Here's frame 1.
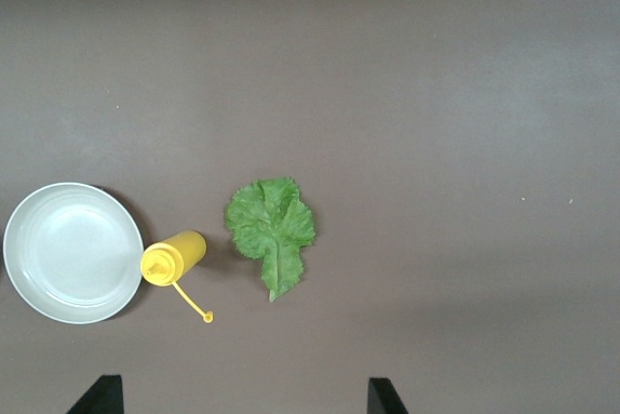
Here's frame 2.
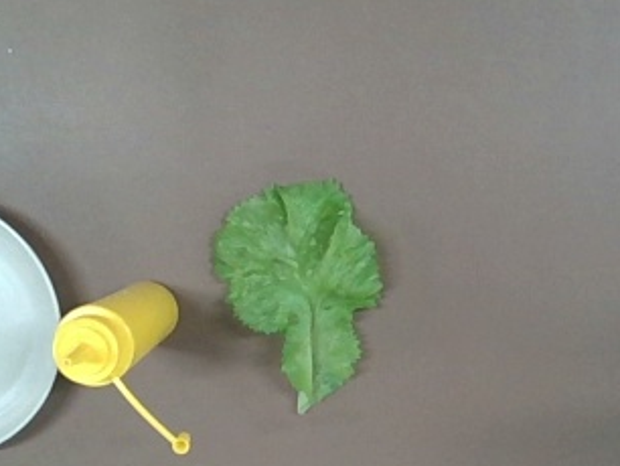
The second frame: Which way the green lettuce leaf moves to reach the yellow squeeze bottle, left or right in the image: left.
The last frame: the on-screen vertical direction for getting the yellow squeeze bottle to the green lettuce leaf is up
